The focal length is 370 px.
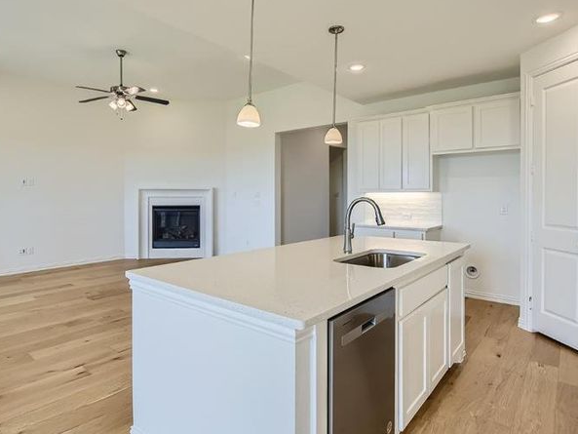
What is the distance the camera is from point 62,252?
19.4 ft

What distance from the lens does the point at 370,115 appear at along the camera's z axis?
5.09 m

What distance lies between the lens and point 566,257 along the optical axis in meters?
3.05

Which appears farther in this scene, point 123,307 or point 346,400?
point 123,307

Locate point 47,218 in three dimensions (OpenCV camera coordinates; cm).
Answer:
(-383, 2, 569)

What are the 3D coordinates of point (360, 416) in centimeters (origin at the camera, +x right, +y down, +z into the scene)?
(27, 78, 150)

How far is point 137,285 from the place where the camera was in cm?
174

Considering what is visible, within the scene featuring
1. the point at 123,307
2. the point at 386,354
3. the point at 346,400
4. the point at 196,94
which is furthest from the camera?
the point at 196,94

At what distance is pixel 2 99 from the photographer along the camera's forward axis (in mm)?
5109

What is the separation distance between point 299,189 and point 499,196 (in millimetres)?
3582

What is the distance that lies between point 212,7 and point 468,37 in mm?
2108

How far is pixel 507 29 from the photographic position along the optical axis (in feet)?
9.52

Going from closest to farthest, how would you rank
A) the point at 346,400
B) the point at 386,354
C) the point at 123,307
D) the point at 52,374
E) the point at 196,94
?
the point at 346,400
the point at 386,354
the point at 52,374
the point at 123,307
the point at 196,94

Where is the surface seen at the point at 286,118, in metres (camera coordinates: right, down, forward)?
(-0.06, -1.67, 6.10)

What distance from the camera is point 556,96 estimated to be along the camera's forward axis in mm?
3051

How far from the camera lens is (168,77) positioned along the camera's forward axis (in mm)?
5365

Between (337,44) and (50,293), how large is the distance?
14.4ft

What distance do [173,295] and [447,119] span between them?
377cm

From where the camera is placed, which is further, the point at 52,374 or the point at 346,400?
the point at 52,374

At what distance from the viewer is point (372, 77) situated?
13.3 ft

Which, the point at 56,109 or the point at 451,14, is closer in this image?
the point at 451,14

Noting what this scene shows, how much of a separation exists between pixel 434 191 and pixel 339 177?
3.84 m

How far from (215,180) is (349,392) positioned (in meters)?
6.10
